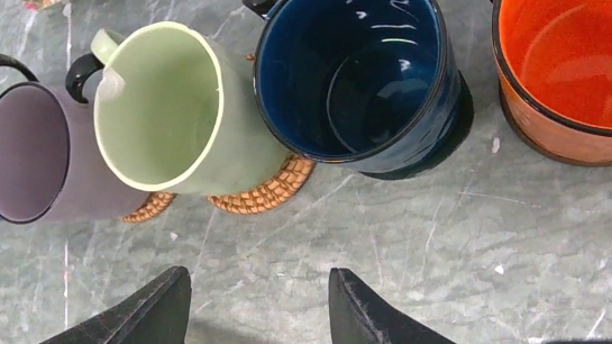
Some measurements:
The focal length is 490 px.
1. Which of right or left would make the claim 'the pale green-cream glazed mug @ 186,143 isn't on the gripper's ___' a lie, judging by the camera view?
Left.
2. Trimming the picture strip by strip from its top, does the glossy mauve-grey ceramic mug @ 28,148 survive longer than the navy blue mug @ 362,92?
Yes.
3. Would the navy blue mug @ 362,92 have to shift left in the image to move horizontally toward the pale green-cream glazed mug @ 186,143?
Yes.
4. If the image were flipped horizontally, which would be further left, the glossy mauve-grey ceramic mug @ 28,148 or the navy blue mug @ 362,92?
The navy blue mug.
5. Which border of the frame, right or left, lies furthest from the glossy mauve-grey ceramic mug @ 28,148?
Right.
